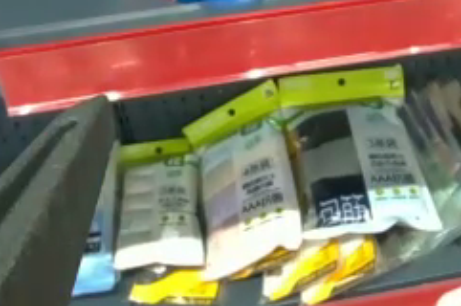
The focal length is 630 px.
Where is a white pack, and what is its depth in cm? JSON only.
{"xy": [157, 222], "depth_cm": 67.9}
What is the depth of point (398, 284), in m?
0.648
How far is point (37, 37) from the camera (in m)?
0.350
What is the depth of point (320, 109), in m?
0.724
